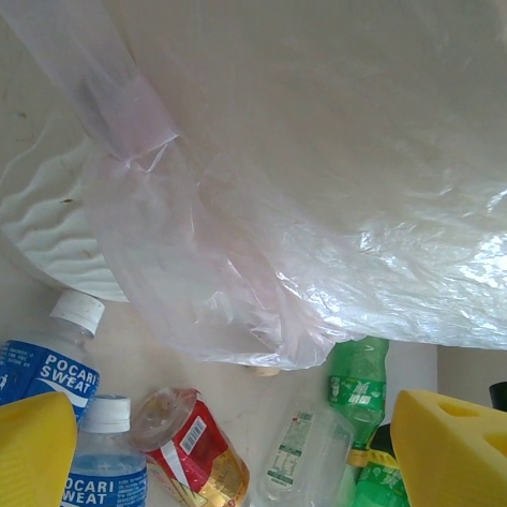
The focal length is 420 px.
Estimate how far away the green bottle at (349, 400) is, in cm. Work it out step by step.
Actual span ≈ 6.1 cm
Edges: (328, 399), (384, 403)
Span in pixels = √((384 − 328)² + (403 − 399)²) = 56 px
Distance = focal length × actual span / span in pixels = 420 × 6.1 / 56 = 45.8 cm
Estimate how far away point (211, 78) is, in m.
0.073
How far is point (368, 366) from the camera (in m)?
0.479
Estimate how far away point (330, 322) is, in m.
0.129
